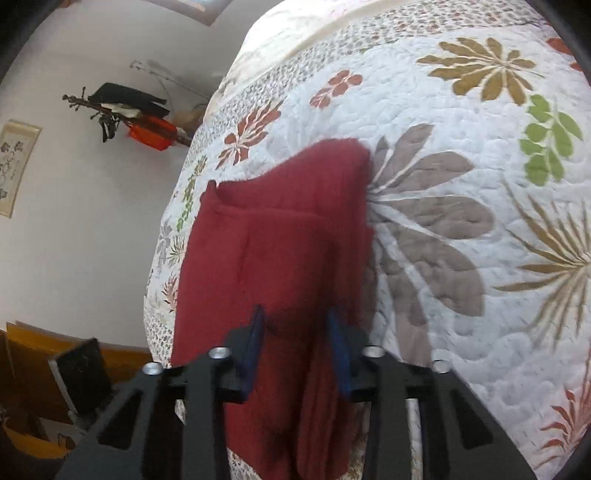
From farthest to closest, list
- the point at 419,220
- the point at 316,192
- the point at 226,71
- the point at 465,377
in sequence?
the point at 226,71 → the point at 316,192 → the point at 419,220 → the point at 465,377

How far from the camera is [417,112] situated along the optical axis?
156 millimetres

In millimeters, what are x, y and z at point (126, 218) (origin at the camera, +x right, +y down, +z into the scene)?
(-1493, -301, 1581)

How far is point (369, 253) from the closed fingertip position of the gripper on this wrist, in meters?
0.068

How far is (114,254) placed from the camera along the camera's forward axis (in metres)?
1.517

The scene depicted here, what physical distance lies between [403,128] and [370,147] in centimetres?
3.7

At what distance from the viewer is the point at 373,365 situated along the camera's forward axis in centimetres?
7.2

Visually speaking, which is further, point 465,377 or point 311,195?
point 311,195

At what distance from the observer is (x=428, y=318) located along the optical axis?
120 mm

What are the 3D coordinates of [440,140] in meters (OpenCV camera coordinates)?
(0.114, -0.089, 0.137)

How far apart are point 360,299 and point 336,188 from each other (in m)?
0.081

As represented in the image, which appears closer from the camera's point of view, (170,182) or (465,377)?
(465,377)

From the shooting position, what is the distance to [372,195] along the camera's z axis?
0.549 feet

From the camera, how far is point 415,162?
5.91 inches

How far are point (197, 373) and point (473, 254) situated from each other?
0.155 meters

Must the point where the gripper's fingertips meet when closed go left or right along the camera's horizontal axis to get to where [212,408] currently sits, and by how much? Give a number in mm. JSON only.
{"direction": "left", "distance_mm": 25}

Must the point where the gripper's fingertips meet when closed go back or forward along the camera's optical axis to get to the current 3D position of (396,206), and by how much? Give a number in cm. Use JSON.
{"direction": "forward", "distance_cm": 2.4}

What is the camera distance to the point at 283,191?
0.208 metres

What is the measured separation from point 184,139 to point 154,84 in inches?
33.27

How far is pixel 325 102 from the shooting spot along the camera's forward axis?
0.825 feet

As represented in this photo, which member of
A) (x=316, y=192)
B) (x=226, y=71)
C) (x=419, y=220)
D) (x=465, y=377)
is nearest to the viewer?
(x=465, y=377)

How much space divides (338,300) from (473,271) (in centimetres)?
8.9

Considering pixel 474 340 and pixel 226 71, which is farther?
pixel 226 71

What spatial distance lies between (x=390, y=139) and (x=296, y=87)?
0.259m

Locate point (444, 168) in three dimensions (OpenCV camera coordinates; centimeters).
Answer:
(10.8, -6.1, 13.2)

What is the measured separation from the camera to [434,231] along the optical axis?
5.13 inches

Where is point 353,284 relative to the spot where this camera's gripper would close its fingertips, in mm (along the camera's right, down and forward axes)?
(37, -15, 15)
